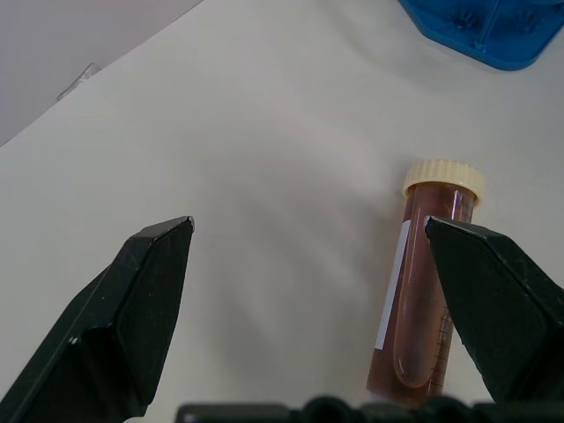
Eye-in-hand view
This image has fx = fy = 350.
Is the point at (274, 225) or is the point at (253, 343) the farther one from the camera?
[1] the point at (274, 225)
[2] the point at (253, 343)
-> 1
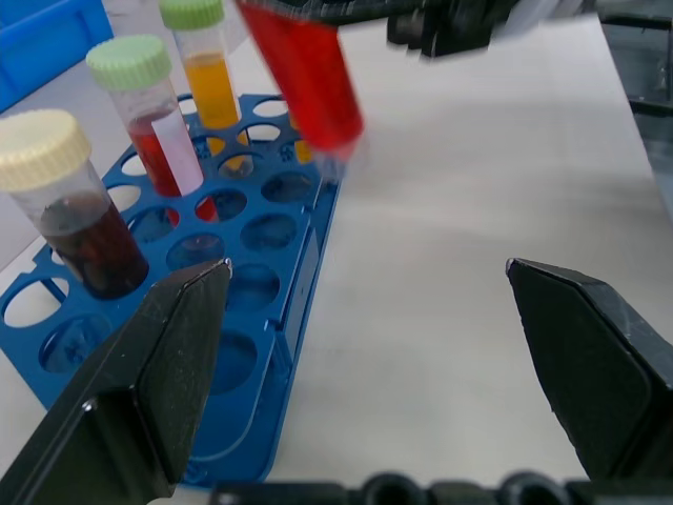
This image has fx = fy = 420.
Is the point at (426, 197) or is the point at (251, 460) the farther one from the camera?
[1] the point at (426, 197)
[2] the point at (251, 460)
-> 1
